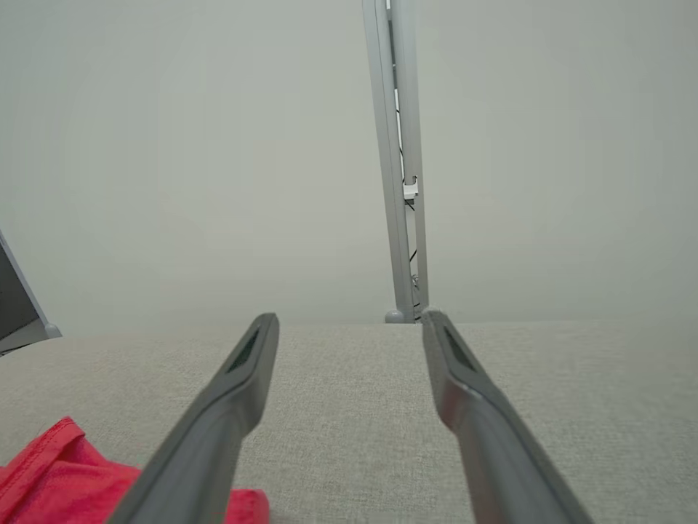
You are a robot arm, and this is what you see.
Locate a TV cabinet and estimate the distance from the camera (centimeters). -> I can't find the TV cabinet in this picture.
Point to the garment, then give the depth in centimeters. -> (47, 474), 21.4 cm
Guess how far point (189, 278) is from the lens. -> 83.3 cm.
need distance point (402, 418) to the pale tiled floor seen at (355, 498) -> I can't find the pale tiled floor in this picture.
